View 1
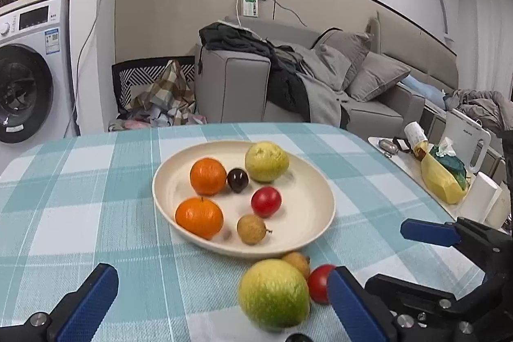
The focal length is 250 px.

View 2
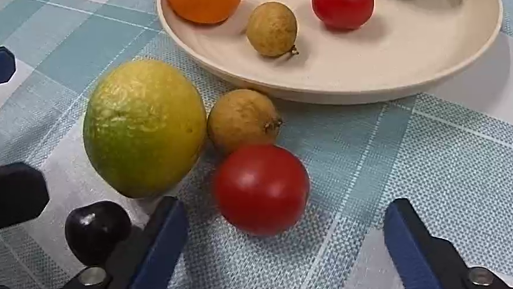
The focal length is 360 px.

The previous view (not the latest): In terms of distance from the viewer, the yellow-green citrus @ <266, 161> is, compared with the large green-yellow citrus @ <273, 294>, farther.
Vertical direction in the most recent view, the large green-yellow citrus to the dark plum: down.
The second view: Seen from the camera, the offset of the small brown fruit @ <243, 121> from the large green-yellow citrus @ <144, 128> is 32 mm to the right, 2 mm up and 21 mm forward.
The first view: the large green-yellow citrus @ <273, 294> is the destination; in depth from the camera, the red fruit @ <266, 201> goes closer
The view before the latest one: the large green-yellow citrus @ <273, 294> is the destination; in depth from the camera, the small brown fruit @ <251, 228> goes closer
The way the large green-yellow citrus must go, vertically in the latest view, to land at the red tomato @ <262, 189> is down.
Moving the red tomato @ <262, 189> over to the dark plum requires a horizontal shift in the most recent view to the left.
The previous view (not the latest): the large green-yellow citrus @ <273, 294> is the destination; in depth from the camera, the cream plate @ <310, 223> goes closer
